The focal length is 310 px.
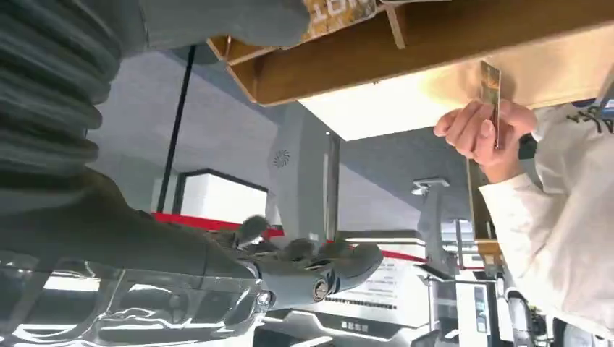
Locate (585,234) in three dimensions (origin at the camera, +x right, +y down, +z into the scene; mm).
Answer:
(531, 113, 593)

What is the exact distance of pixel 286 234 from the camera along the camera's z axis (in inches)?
51.49

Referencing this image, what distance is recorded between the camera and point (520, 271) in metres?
0.64

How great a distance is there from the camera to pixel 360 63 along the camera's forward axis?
0.18m

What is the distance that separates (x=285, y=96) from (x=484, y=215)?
7.761ft

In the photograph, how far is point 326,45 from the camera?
0.637ft

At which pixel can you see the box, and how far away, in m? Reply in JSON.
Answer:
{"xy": [434, 43], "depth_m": 0.159}

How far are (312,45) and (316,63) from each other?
0.049ft

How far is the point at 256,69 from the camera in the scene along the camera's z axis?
21.5cm

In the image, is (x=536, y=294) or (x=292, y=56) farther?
(x=536, y=294)

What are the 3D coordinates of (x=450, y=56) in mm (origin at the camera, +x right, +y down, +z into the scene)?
(70, -59, 153)

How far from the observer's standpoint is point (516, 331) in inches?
61.25

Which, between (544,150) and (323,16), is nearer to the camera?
(323,16)

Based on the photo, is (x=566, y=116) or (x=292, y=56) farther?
(x=566, y=116)

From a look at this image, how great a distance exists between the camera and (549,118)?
691 millimetres

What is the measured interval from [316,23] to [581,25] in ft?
0.38

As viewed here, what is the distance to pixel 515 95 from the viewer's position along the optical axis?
0.41 m

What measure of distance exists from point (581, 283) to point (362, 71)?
0.69 m
